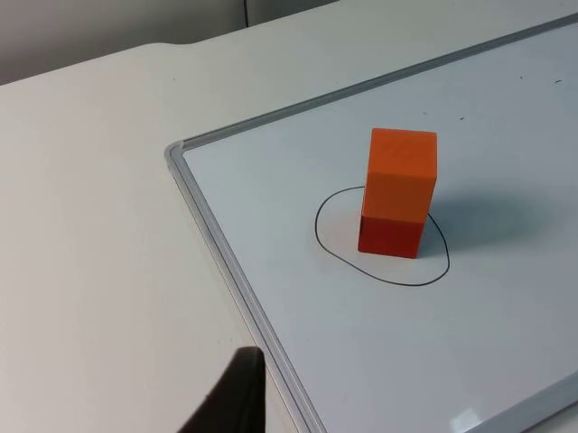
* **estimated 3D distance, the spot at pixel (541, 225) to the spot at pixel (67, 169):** 46.2 cm
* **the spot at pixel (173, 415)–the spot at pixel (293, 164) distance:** 26.8 cm
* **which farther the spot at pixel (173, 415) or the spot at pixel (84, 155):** the spot at pixel (84, 155)
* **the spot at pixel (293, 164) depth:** 55.7 cm
